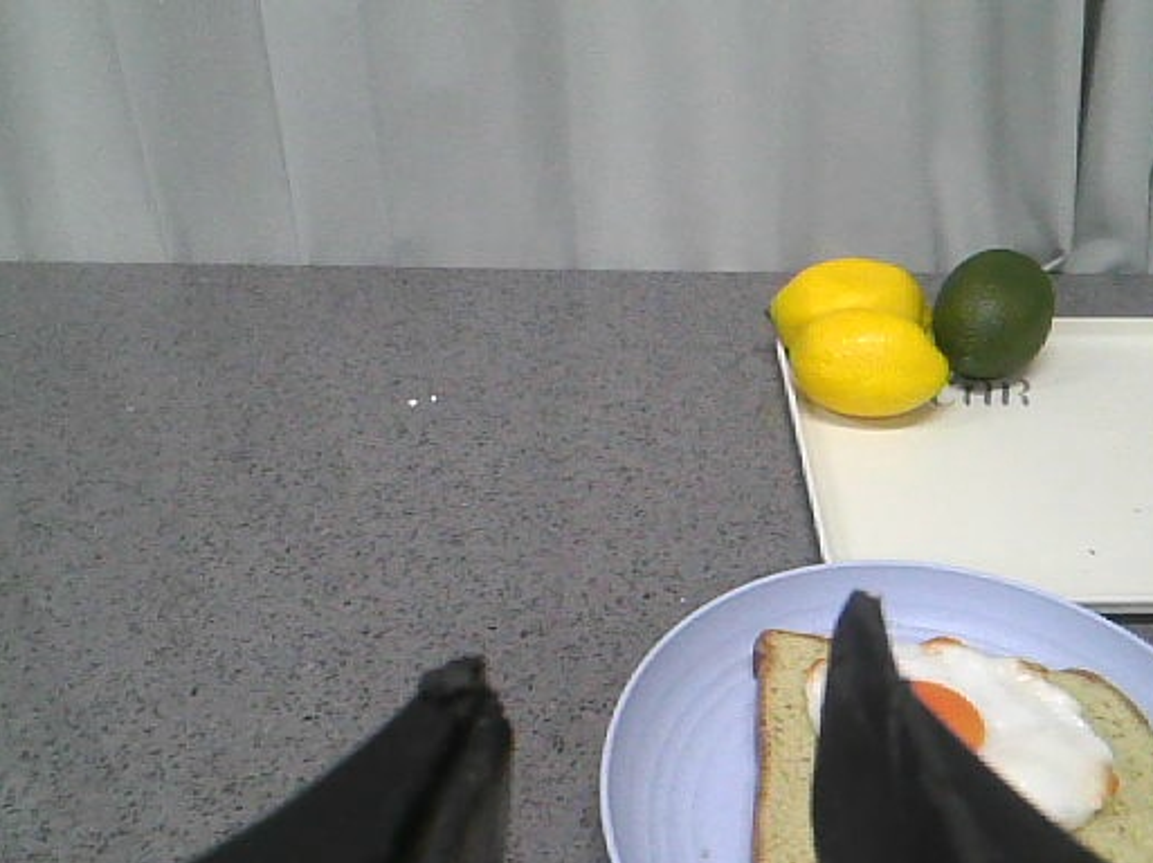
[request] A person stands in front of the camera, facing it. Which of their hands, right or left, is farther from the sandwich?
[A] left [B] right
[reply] [B]
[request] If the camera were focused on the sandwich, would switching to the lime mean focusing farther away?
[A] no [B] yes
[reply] [B]
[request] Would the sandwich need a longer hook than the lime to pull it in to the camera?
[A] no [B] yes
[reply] [A]
